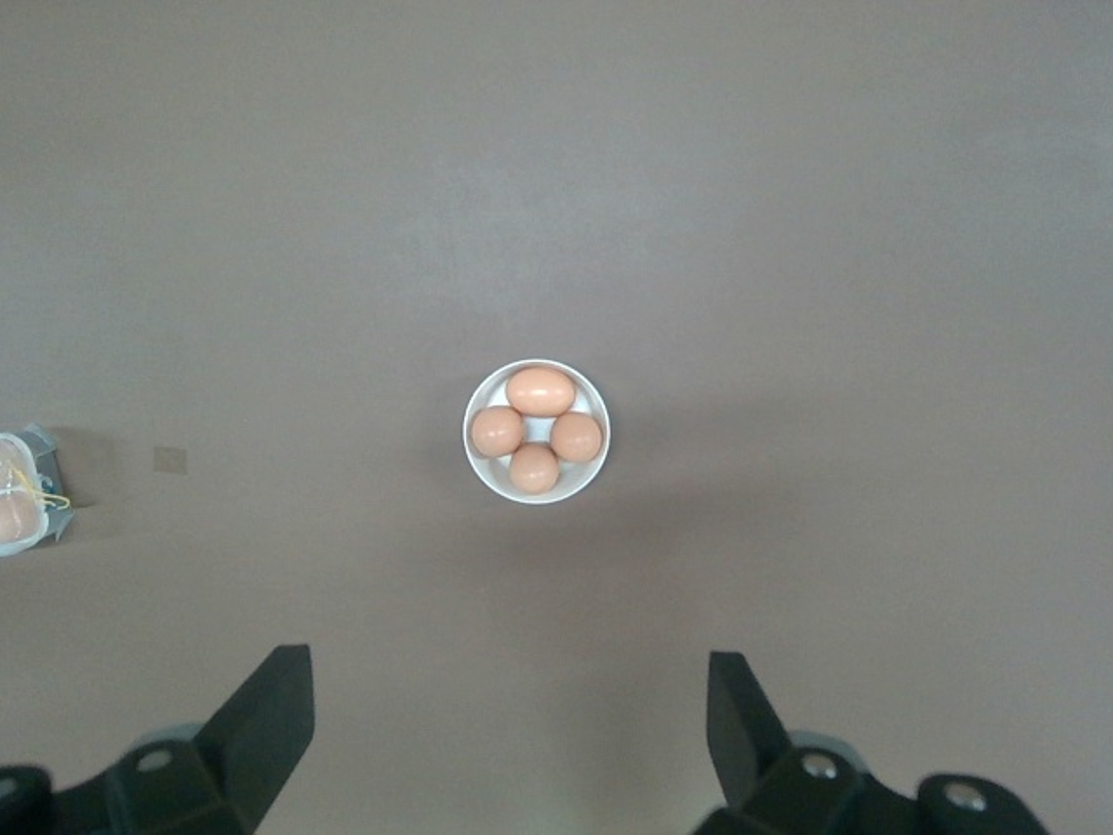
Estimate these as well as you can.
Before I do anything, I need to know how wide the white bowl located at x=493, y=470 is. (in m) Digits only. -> 0.120
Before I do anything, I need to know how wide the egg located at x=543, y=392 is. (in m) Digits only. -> 0.040
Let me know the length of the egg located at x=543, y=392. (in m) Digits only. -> 0.057
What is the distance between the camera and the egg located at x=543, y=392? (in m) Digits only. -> 0.545
